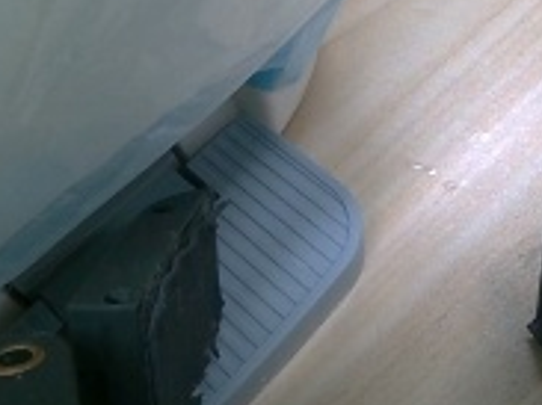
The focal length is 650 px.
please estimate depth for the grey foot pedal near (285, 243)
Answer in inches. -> Approximately 4.7 inches.
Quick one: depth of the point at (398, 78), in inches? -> Roughly 5.7 inches.
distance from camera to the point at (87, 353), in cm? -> Depth: 7.0 centimeters.
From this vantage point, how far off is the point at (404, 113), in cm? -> It's 13.8 centimeters away.
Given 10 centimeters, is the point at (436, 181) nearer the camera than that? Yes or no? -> no
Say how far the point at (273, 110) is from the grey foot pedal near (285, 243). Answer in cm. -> Looks like 3.0 centimeters.
